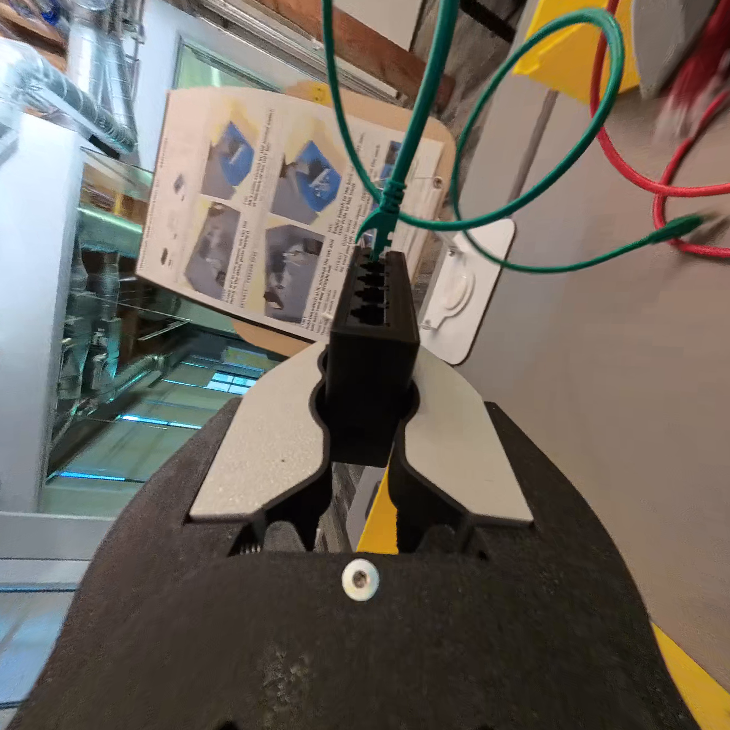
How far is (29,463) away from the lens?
2421mm

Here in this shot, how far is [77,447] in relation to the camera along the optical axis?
3855mm

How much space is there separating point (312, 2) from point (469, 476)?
3.302 m

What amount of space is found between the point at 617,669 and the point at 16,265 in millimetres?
3244

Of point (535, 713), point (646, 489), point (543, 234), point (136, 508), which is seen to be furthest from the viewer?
point (543, 234)

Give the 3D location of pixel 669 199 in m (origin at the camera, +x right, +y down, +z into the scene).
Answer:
(0.263, -0.143, 0.264)

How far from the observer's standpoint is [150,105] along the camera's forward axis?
3038 mm

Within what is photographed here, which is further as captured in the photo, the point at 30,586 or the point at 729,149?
the point at 30,586

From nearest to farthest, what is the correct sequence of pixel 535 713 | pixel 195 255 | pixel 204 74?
pixel 535 713 → pixel 195 255 → pixel 204 74

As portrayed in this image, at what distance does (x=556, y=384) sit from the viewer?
321 millimetres

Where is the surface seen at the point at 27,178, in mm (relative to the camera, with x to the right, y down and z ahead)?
(-2191, -1215, 1991)

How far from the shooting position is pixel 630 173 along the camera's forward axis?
281mm

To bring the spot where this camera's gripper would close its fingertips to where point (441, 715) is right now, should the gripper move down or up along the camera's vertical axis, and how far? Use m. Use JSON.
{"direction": "down", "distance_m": 0.051}

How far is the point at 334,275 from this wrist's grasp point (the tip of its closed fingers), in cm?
29.5

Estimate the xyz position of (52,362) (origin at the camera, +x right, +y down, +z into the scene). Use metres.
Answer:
(-2.370, -0.016, 2.321)

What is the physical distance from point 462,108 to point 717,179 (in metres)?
2.745

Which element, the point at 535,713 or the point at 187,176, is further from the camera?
the point at 187,176

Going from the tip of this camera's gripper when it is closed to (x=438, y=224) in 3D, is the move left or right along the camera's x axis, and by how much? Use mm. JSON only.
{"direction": "right", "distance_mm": 36}

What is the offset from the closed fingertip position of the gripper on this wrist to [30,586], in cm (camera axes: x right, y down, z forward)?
(-255.9, 170.5, 219.8)

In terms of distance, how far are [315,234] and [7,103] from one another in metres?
2.744

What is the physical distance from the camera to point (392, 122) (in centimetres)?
37.8

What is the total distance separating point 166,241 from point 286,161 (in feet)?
0.749

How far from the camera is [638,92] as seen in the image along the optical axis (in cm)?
31.2

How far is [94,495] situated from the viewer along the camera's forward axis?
110.78 inches

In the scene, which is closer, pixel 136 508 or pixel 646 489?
pixel 136 508

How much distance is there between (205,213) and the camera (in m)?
0.432

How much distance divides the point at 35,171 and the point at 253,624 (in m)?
3.162
